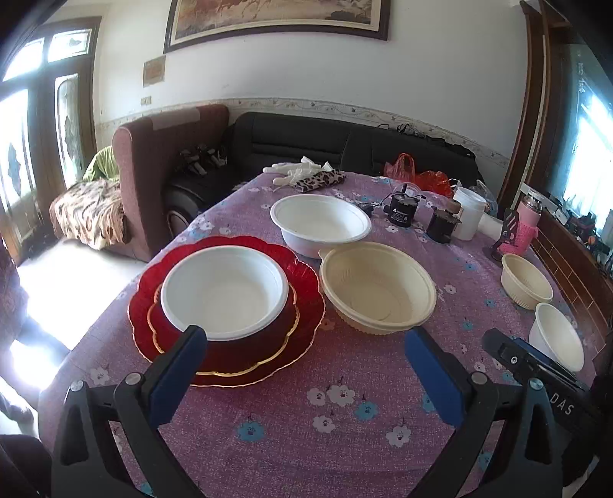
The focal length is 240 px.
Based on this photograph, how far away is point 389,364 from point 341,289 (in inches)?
4.81

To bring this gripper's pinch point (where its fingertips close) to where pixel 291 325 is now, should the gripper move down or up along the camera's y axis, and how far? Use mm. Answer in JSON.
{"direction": "down", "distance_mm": 31}

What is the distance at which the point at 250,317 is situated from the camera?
0.25 metres

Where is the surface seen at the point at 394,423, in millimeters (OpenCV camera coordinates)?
(84, 157, 174)

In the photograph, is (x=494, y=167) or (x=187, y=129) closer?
(x=187, y=129)

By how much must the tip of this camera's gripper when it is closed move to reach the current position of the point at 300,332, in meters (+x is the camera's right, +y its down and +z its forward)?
(-0.006, 0.035, 0.085)

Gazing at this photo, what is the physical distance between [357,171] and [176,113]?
3.938ft

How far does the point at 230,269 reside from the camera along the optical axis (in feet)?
0.91

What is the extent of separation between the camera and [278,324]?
23.3 cm

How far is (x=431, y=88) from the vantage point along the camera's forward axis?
3.951 ft

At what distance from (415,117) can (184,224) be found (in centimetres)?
175.1

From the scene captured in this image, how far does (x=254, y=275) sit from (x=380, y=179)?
58.9 centimetres

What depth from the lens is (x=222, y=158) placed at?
1.44 meters

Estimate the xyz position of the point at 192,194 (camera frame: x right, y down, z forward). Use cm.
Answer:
(-63.0, -35.3, 116.2)

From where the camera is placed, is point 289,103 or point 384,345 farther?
point 289,103

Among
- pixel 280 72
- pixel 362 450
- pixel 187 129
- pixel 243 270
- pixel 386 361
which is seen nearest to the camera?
pixel 362 450

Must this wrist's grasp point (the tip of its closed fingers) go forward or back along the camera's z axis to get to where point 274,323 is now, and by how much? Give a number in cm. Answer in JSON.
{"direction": "forward", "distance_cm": 10.4}

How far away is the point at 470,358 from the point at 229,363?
288 mm

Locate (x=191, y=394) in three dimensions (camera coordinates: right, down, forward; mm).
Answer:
(-108, 127, 175)

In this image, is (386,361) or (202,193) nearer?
(386,361)

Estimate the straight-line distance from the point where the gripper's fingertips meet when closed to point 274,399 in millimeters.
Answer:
116

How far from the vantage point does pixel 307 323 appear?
22.2cm

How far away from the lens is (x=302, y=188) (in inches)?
22.01

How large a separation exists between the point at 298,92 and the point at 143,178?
4.035ft

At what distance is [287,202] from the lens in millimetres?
383

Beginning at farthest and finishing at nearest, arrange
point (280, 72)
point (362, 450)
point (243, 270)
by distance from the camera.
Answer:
point (280, 72) > point (243, 270) > point (362, 450)

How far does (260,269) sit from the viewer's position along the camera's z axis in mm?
273
